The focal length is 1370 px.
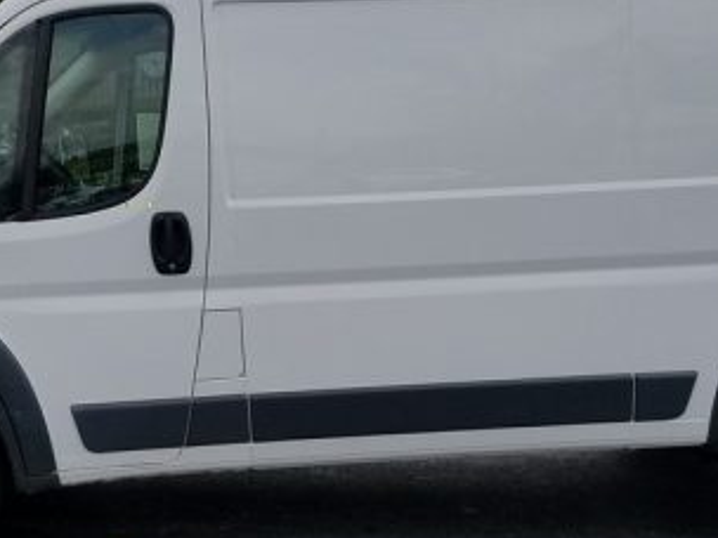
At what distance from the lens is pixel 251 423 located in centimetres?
530

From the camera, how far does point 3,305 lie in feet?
17.0

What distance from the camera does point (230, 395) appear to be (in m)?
5.27

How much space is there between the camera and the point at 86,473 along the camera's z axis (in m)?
5.31

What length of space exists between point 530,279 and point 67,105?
1.88 m

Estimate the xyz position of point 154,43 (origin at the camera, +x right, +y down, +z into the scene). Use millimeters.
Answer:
(-772, -854, 5246)

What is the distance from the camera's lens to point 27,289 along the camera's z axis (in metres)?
5.18

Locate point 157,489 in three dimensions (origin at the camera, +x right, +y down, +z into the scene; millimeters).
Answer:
(-985, 1079, 6718)

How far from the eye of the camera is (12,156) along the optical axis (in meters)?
5.20

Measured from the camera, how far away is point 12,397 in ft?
17.1

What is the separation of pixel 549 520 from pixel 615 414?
0.98 meters

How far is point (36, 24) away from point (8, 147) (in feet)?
1.56

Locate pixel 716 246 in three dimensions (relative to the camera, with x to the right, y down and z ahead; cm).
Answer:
(139, -9, 527)

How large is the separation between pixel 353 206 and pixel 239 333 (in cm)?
65

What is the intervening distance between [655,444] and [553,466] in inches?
67.1

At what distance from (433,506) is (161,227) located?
206cm

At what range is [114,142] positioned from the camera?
5216 mm

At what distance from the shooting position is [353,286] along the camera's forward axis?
5.24 meters
